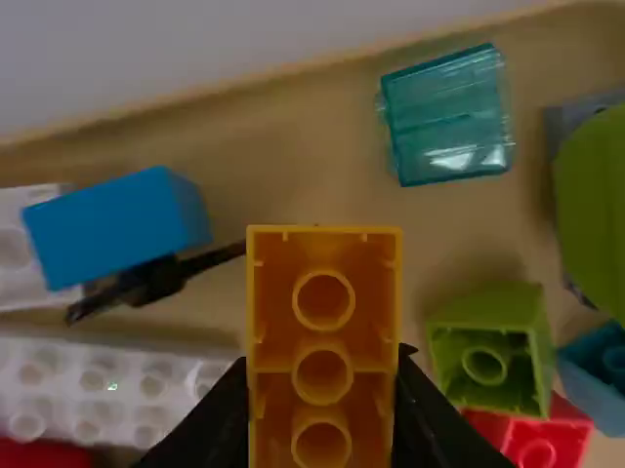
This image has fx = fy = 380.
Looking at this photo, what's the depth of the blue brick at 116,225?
Around 9.0 cm
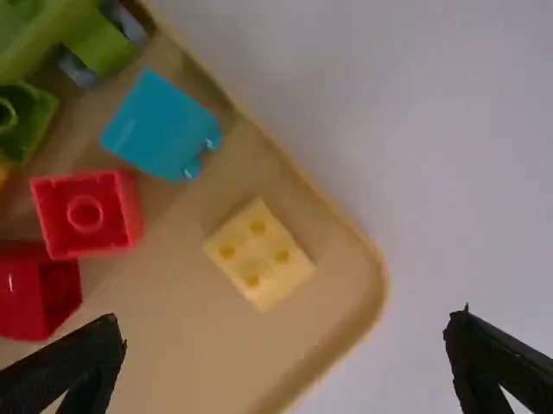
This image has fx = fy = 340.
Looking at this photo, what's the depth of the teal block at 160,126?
Around 12.5 cm
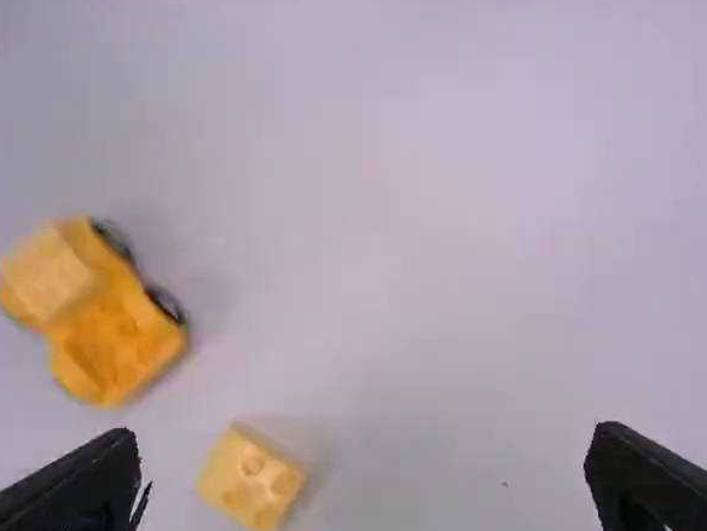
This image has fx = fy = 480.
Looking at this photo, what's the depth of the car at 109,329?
Around 23.2 cm
